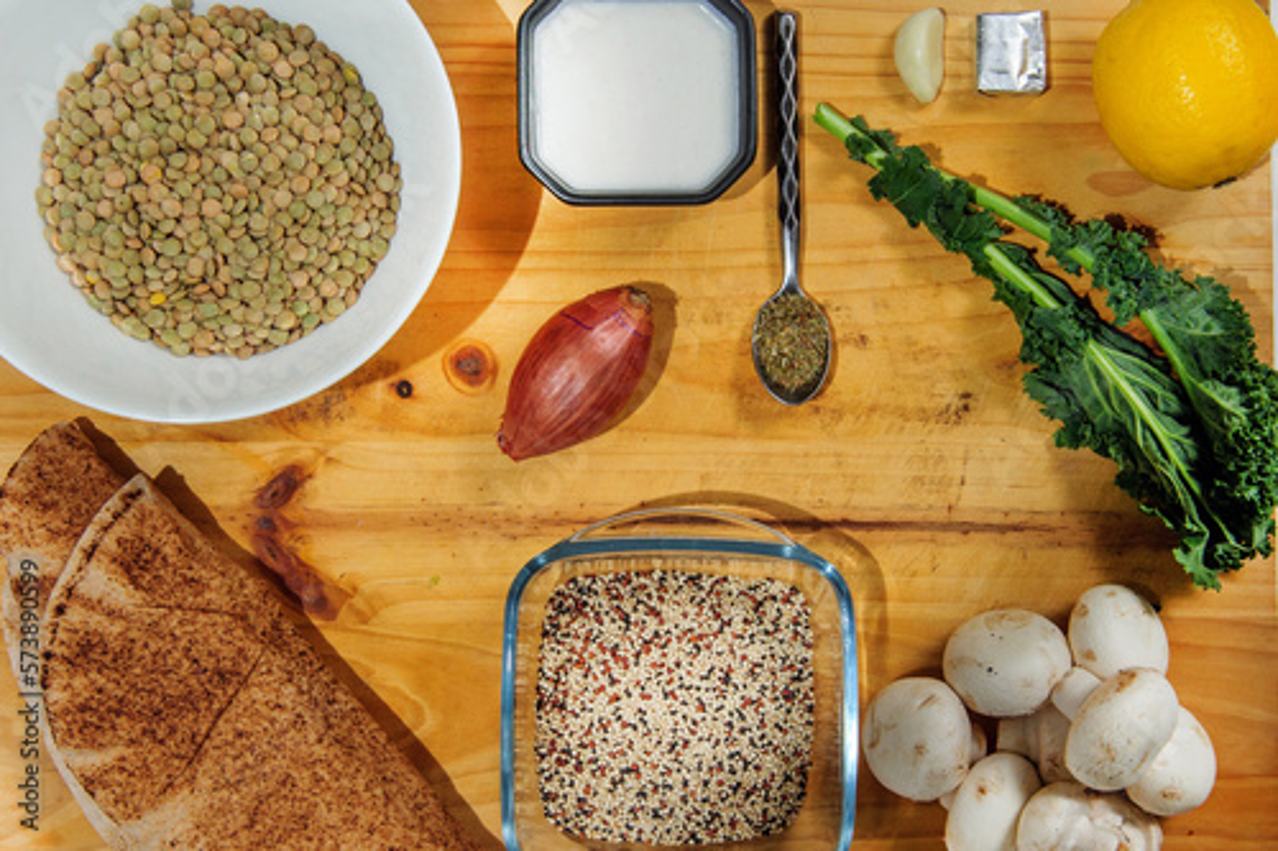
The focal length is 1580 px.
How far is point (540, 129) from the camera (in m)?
0.56
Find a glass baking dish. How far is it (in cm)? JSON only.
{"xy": [686, 555], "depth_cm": 57.2}
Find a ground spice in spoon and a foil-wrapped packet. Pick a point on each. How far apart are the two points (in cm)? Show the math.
Ground spice in spoon: pixel (791, 343), depth ≈ 56.7 cm
Foil-wrapped packet: pixel (1010, 54), depth ≈ 56.8 cm
Gap across the image ≈ 13.1 cm
Depth gap = 56.8 - 56.7 = 0.1 cm
Straight-line distance = √(gap across the image² + depth gap²) = √(13.1² + 0.1²) = 13.1 cm
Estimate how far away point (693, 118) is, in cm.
56.0
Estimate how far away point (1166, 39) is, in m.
0.53
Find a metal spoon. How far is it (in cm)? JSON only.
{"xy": [788, 228], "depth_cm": 56.6}
